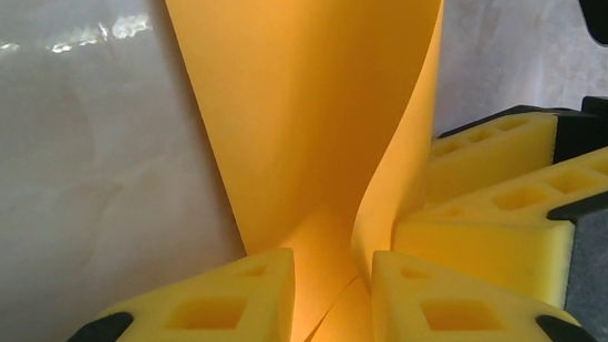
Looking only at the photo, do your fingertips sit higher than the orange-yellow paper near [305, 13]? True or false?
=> False.
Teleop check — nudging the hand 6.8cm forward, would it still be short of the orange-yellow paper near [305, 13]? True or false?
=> False.
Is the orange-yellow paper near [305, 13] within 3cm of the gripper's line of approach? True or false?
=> False.
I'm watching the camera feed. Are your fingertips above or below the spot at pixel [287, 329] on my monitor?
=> Above.
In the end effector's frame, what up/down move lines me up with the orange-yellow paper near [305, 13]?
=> Up 4.7cm.
